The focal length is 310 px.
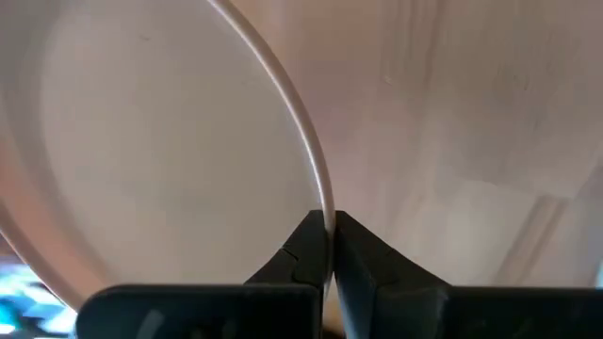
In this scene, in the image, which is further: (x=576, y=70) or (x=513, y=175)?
(x=513, y=175)

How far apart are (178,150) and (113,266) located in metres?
0.081

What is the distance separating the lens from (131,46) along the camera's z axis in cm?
12.0

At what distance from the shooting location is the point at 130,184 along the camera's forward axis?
15.1cm

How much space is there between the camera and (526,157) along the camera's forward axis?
0.123m

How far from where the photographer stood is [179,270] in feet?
0.492

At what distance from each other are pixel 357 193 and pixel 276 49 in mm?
85

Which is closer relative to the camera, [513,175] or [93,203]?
[513,175]

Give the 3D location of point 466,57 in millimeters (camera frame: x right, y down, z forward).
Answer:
(62, -43, 114)

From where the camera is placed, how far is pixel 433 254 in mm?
167

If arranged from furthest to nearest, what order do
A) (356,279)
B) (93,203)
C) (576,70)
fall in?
(93,203), (576,70), (356,279)

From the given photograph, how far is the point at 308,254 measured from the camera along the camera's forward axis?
7.2cm

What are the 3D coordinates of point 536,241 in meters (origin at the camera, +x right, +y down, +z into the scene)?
(0.107, 0.032, 0.139)

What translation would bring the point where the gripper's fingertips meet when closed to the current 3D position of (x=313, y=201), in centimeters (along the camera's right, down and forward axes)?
(-0.6, -0.8, 0.4)

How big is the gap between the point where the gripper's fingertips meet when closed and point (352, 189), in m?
0.062

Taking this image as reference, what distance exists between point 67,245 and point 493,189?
8.64 inches

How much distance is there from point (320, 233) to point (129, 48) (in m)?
0.105

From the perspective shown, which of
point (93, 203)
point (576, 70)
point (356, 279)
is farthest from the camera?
point (93, 203)

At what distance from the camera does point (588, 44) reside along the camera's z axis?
0.322 ft

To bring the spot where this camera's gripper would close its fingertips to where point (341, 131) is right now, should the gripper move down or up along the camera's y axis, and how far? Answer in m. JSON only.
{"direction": "up", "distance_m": 0.039}

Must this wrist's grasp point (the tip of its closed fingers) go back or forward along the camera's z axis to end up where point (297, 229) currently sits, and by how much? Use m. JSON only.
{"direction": "back", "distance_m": 0.022}

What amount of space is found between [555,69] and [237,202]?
0.424ft

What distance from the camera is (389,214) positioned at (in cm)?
16.6

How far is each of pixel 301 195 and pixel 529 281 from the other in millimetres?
127

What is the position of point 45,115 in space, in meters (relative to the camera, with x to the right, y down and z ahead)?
(-0.124, -0.027, 0.145)

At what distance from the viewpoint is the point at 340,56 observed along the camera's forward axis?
0.134 m

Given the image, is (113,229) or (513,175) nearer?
(513,175)
